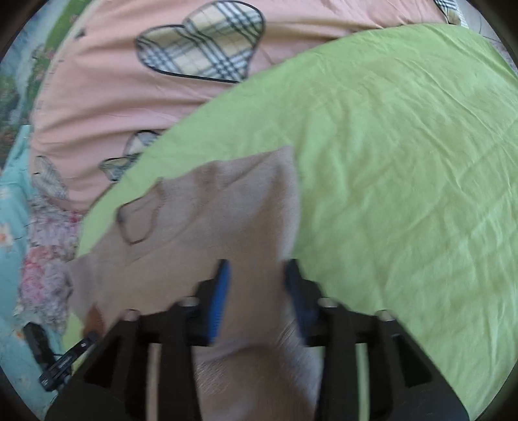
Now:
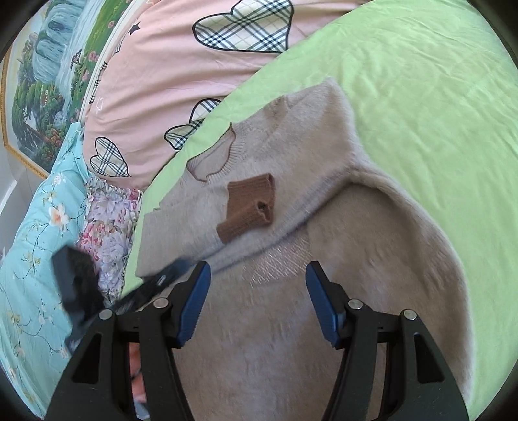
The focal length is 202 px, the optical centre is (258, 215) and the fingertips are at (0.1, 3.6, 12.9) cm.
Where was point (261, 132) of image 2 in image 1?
[189, 204]
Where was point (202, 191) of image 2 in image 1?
[126, 259]
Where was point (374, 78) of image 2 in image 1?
[349, 162]
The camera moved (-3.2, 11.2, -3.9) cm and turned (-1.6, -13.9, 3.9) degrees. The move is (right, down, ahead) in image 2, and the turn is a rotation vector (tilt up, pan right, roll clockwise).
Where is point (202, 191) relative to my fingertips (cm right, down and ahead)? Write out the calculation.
Match in image 1: (126, 259)
Lens distortion: too large to triangulate
Depth ≈ 33.4 cm
Right of the camera ≈ -9.5 cm
Down from the camera ≈ -4.1 cm
From the fingertips = (right, down, depth) - fingertips = (-9.5, -4.1, 33.4) - (0.1, 3.6, 12.9) = (-9.6, -7.7, 20.5) cm
If I closed now, would that point be between the fingertips? no
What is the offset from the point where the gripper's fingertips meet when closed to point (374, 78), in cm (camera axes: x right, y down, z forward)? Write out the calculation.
Match in image 1: (349, 162)
Lens distortion: too large to triangulate
Depth ≈ 17.3 cm
Right of the camera ≈ 14.3 cm
Down from the camera ≈ -16.8 cm
From the fingertips = (right, down, depth) - fingertips = (14.3, -16.8, 17.3) - (0.1, 3.6, 12.9) = (14.2, -20.4, 4.4) cm
If I closed now, would that point be between the fingertips? no
